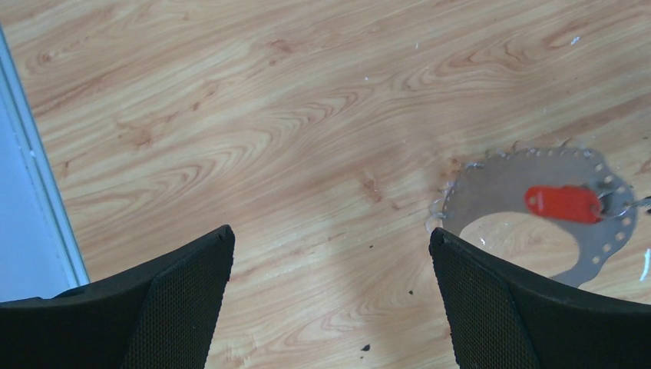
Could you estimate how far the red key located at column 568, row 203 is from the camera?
About 33.9 cm
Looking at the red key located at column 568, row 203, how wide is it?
About 3.4 cm
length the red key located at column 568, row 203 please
About 7.9 cm
